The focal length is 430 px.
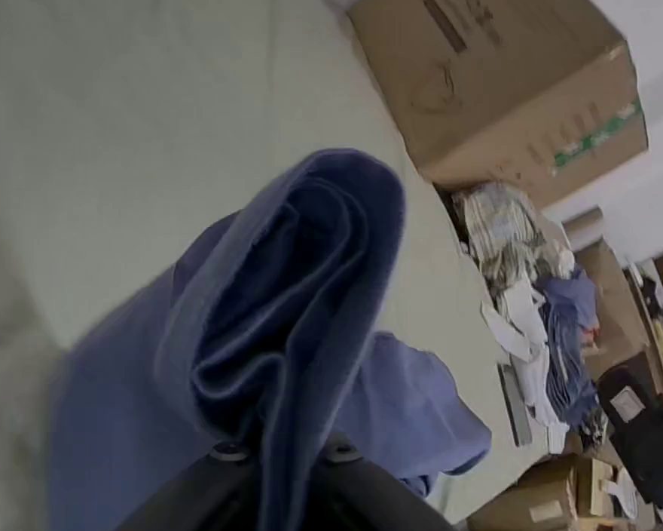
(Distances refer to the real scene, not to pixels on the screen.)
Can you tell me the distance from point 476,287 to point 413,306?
27.3 cm

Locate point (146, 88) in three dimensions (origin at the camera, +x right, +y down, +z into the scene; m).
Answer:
(-0.188, -0.181, 0.385)

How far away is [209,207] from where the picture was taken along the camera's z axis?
38.4cm

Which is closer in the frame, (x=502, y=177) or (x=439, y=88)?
(x=439, y=88)

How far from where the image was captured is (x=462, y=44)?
80.6 centimetres

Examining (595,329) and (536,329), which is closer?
(536,329)

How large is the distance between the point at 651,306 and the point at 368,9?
7.150ft

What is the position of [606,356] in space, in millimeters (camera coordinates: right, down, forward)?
(1056, 356, 1410)

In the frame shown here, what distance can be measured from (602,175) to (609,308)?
712mm

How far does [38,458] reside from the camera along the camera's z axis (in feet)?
0.645

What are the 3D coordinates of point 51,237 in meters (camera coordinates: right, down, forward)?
(-0.196, -0.018, 0.257)

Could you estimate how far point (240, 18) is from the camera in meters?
0.598

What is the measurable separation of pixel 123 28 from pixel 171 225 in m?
0.258

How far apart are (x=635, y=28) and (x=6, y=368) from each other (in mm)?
2028

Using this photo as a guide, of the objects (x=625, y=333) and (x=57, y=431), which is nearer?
(x=57, y=431)

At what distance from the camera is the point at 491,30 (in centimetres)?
75.9

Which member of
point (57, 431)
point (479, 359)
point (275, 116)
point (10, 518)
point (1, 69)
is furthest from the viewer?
point (479, 359)

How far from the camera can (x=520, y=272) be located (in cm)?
83.2

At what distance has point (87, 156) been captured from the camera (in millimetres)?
304

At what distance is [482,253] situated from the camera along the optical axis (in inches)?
33.29

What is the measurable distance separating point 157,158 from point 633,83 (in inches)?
34.34

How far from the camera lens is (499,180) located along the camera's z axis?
3.032ft

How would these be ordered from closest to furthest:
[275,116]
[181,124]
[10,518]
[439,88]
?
[10,518] < [181,124] < [275,116] < [439,88]
